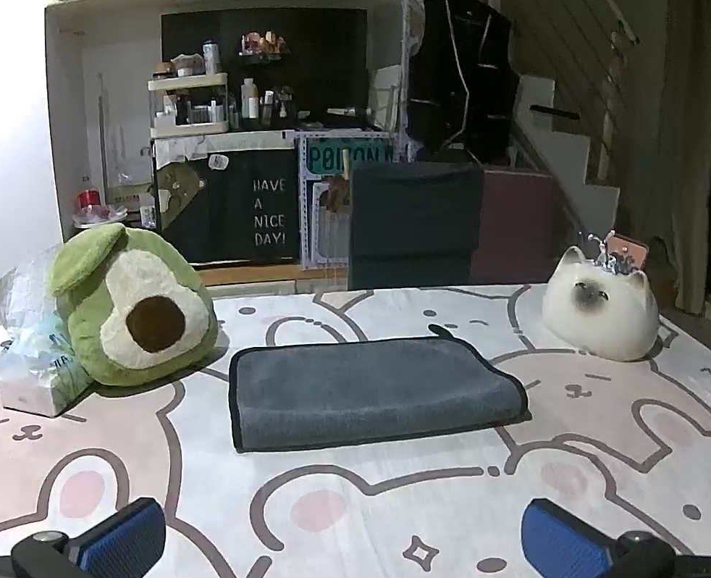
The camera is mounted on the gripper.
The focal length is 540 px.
I want to know how far the point at [341, 178] is from the camera. Use meters.
2.27 m
From where this photo was taken, how far away is the point at [541, 374] in meters?
0.63 m
What depth would a depth sensor at the camera report for the point at [81, 210] in meters?
2.20 m
For the log: distance between the point at [341, 178] and the point at [457, 320] in meters?
1.60 m
Based on this photo, what's the distance between the point at [200, 450] and the point at [541, 374] in meters?
0.41 m
I'd like the distance from the camera to the point at [200, 450]. Use meters.
0.48 m
please estimate depth for the point at [436, 56]
Use meters.
2.08 m
